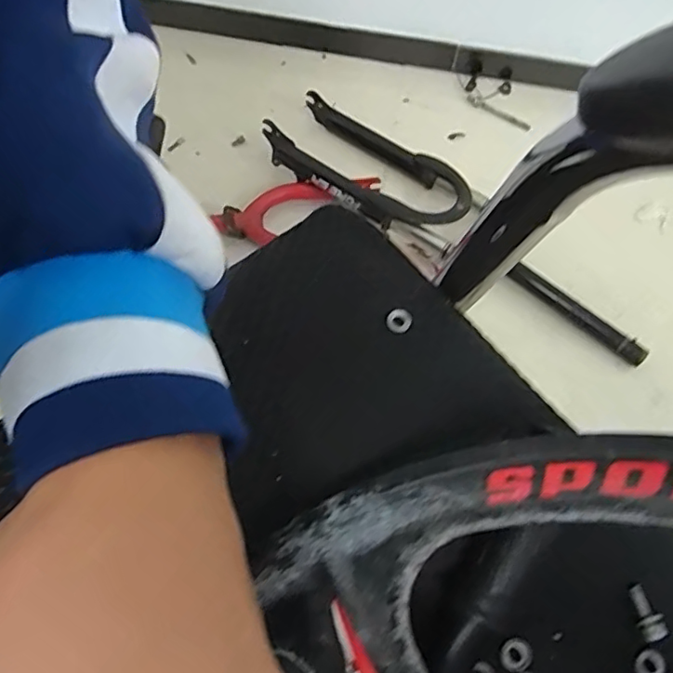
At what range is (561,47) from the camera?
0.90m

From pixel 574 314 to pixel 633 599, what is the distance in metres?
0.60

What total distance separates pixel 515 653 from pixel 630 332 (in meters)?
0.65

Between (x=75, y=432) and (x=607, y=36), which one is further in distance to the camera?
(x=607, y=36)

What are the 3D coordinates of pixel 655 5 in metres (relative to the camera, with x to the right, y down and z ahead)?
(0.436, -0.451, 0.794)

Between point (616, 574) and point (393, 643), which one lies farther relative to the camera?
point (616, 574)

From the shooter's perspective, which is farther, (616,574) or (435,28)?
(435,28)

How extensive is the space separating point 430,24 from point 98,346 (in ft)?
3.09

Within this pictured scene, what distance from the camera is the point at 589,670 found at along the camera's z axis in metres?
0.24

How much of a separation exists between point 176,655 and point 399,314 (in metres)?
0.20

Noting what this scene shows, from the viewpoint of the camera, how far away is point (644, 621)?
24.0cm

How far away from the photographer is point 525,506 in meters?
0.22

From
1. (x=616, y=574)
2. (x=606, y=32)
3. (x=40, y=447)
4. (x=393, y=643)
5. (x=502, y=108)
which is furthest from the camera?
(x=502, y=108)

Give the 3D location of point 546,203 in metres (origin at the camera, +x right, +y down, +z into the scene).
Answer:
(0.106, -0.067, 0.290)

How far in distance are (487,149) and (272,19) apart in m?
0.41

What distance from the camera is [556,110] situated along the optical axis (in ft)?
3.09

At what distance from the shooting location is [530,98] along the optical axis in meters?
0.95

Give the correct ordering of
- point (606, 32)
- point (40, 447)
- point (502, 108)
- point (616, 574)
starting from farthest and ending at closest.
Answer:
point (502, 108) > point (606, 32) > point (616, 574) > point (40, 447)

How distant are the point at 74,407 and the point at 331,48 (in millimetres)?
966

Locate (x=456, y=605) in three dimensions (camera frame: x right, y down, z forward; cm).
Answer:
(5.0, 11.2, 23.4)

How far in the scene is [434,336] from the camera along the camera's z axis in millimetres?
292

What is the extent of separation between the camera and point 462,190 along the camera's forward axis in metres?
0.84

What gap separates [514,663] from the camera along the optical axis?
238 mm
